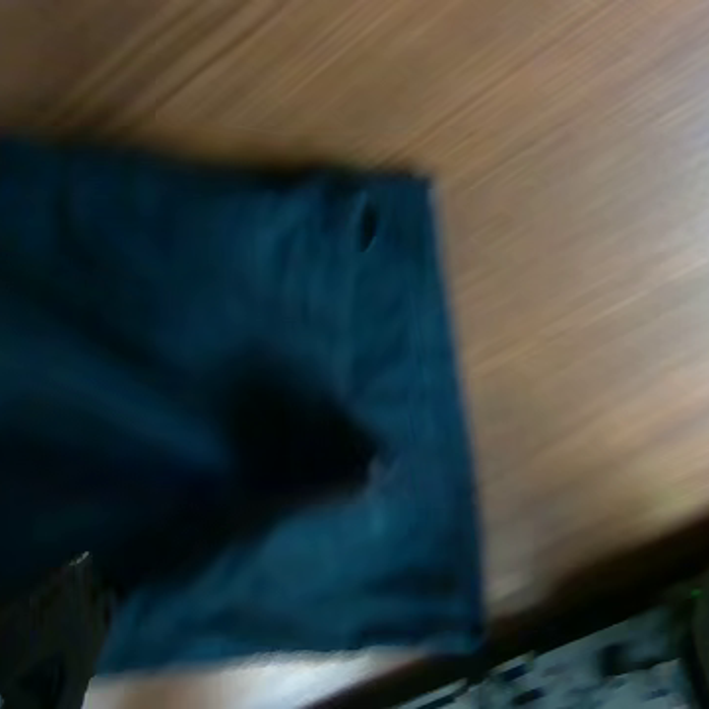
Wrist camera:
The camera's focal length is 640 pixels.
Prompt: fingertips to the navy garment @ x=121, y=371 under 100 mm?
Response: No

